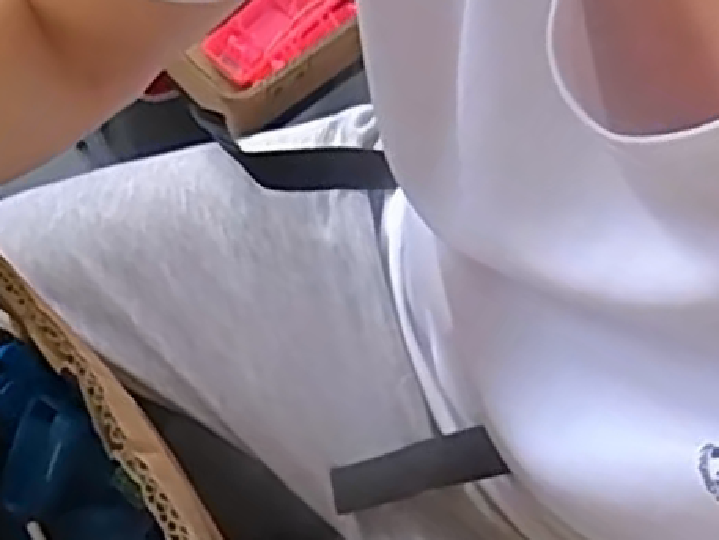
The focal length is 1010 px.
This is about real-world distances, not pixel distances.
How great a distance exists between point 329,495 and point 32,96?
0.271m

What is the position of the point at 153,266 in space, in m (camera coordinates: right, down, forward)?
(-0.125, -0.002, 0.607)

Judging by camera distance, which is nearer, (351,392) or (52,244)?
(351,392)

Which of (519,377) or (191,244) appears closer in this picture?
(519,377)

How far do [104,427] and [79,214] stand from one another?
12.52 inches

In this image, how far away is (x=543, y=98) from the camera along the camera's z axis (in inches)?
9.89

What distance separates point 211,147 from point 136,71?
0.693ft

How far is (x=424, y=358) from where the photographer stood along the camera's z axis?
49.7 centimetres

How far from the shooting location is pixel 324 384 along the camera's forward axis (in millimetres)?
544

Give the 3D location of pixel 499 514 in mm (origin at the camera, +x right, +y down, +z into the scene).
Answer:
(64, 112, 473)

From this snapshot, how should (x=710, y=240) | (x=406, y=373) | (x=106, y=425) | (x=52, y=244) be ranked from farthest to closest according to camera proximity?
(x=52, y=244) > (x=406, y=373) > (x=106, y=425) > (x=710, y=240)

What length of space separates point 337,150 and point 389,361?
0.426ft

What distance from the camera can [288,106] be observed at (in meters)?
0.676

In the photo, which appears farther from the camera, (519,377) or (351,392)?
(351,392)

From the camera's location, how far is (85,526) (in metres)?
0.561

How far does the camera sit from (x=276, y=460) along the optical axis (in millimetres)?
573

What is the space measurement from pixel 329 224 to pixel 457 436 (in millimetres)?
146

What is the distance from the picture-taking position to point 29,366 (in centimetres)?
59.5

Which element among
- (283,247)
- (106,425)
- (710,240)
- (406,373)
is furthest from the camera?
(283,247)

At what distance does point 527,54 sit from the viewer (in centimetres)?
24.8

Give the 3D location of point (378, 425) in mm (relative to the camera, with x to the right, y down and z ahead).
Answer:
(9, 78, 511)

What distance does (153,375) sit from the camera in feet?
2.040

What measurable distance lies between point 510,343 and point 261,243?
217mm
